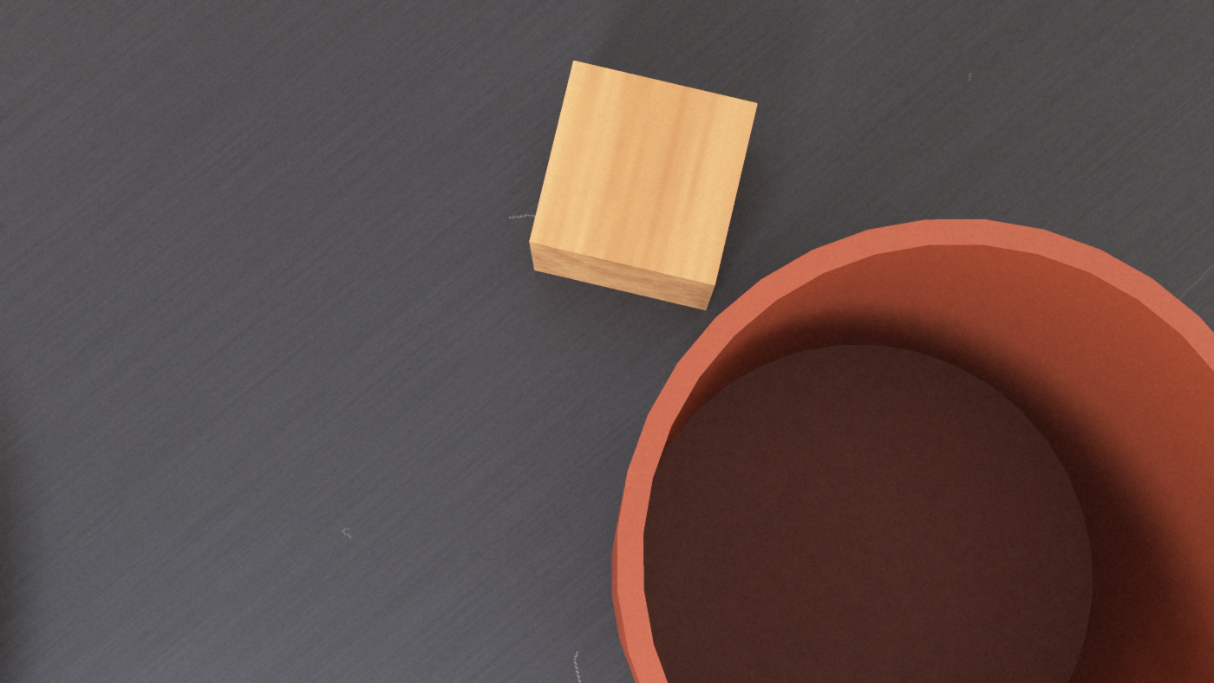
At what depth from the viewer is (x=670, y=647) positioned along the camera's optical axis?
357 millimetres

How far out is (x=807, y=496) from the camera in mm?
360

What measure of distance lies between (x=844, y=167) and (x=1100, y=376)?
0.078 meters

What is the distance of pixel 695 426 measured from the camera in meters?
0.361

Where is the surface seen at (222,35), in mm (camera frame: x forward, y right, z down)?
(373, -63, -50)

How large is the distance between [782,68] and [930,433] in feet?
0.212

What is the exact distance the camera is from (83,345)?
1.202ft

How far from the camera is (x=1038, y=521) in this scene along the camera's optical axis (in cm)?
36.0

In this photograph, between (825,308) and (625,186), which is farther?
(625,186)

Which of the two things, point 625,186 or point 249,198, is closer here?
point 625,186

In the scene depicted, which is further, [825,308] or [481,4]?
[481,4]

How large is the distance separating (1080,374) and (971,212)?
6.2 centimetres

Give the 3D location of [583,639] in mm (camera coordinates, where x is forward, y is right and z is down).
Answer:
(361, -4, 47)

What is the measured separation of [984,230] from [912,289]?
0.038 meters

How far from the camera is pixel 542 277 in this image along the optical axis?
0.368 meters

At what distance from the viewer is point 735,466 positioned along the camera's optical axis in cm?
36.1

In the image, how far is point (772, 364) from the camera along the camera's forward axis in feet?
1.189
